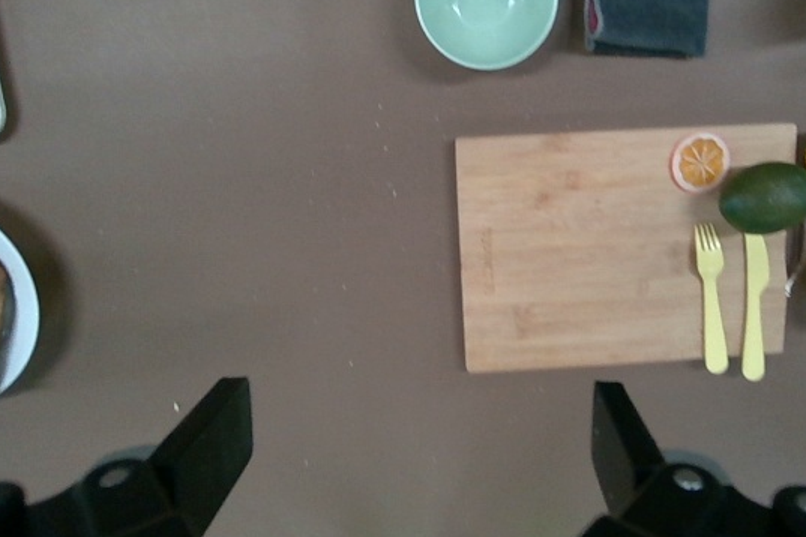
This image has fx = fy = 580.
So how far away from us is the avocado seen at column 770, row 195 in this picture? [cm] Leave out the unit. 50.6
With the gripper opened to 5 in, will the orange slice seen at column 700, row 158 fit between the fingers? Yes.
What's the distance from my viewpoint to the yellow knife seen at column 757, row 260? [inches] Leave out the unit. 22.5
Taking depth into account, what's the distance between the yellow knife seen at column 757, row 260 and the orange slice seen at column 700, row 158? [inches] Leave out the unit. 4.8
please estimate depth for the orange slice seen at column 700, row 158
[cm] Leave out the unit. 55.1
